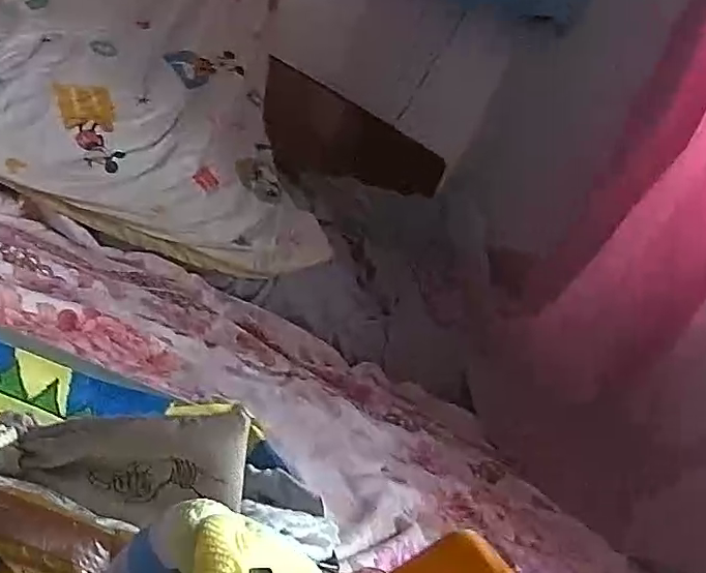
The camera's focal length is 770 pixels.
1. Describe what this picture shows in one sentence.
A sunlit, cluttered bed or similar soft surface has floral fabric, a white printed cloth and assorted items in the foreground, with a bright pink curtain-like fabric on the right.
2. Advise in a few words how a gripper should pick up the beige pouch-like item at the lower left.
Pinch its upper edge gently and lift.
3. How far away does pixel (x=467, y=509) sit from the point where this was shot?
Close to 101 cm.
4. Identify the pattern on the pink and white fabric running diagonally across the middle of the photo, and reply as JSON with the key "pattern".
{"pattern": "floral"}
